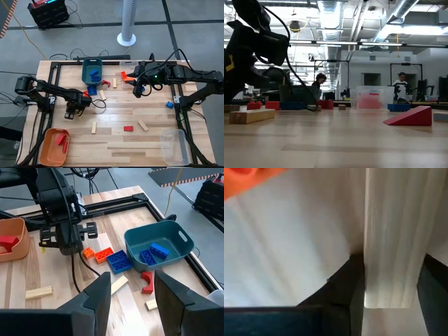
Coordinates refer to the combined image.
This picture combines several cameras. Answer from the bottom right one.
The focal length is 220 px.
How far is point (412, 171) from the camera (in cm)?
6.8
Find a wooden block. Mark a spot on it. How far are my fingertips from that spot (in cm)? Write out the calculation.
Where the fingertips would meet: at (389, 264), depth: about 11.0 cm
Wooden block: at (403, 224), depth: about 7.8 cm
Forward = object depth - fingertip depth = 7.8 - 11.0 = -3.2 cm
Right of the fingertips: about 0.2 cm
Down from the fingertips: about -2.0 cm
Total distance = sqrt(forward^2 + right^2 + down^2) = sqrt((-3.2)^2 + 0.2^2 + (-2.0)^2) = 3.8 cm
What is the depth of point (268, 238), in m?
0.102
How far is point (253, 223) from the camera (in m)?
0.097
